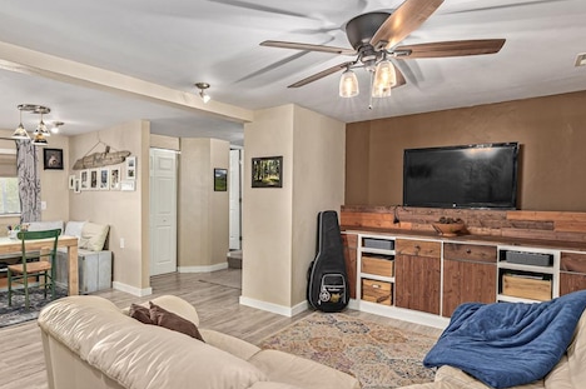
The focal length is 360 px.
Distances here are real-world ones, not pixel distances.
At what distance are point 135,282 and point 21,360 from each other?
6.43 feet

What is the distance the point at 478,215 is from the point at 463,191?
0.32 metres

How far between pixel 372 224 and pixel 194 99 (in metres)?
2.70

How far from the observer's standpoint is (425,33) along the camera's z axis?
7.43 feet

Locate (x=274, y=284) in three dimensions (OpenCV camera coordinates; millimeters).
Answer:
(-222, 1048, 4181)

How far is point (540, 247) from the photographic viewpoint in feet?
10.9

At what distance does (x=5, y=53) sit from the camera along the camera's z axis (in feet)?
7.41

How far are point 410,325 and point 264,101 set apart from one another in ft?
9.30

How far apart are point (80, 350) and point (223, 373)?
2.46 feet

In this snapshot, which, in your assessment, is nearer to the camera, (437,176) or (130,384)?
(130,384)

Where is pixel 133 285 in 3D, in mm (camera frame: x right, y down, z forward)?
(-2184, 1245, 4775)

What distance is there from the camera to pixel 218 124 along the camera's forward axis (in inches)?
197

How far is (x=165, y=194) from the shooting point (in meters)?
5.97

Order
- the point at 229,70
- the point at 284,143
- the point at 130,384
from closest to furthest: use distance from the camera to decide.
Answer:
the point at 130,384 < the point at 229,70 < the point at 284,143

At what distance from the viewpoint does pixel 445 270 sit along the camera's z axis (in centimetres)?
377

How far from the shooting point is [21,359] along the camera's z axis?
280 centimetres

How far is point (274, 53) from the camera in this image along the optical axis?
8.34 ft

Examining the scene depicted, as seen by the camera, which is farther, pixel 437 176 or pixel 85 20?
pixel 437 176

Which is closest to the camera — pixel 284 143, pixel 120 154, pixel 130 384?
pixel 130 384

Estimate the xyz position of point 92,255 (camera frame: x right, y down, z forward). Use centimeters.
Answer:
(-280, 85, 483)

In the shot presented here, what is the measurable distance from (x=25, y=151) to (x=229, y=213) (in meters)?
3.51

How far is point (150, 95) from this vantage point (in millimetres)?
3164

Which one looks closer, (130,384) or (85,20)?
(130,384)
